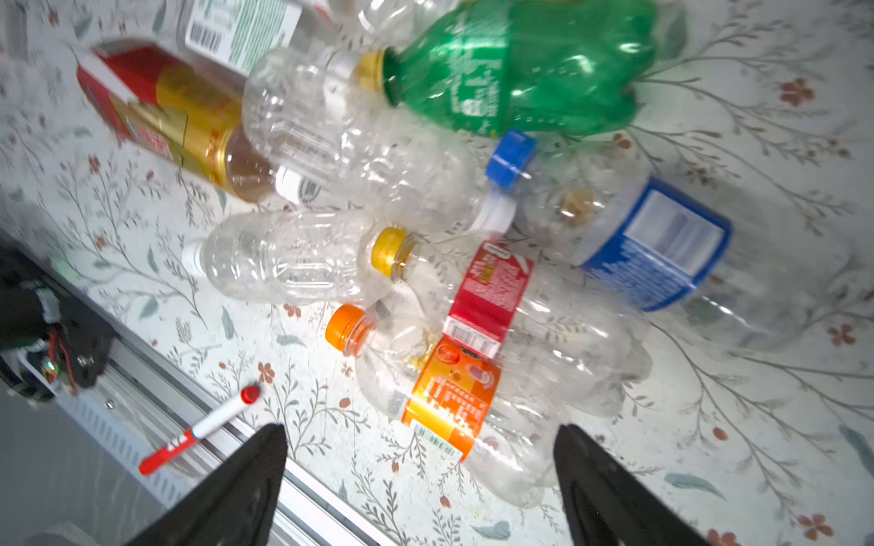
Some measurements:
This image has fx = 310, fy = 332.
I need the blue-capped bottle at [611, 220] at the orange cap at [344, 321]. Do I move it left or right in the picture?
left
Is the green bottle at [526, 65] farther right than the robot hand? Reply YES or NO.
YES
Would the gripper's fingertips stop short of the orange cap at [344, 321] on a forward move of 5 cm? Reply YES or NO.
YES
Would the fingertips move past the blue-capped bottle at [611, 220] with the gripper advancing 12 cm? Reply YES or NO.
YES
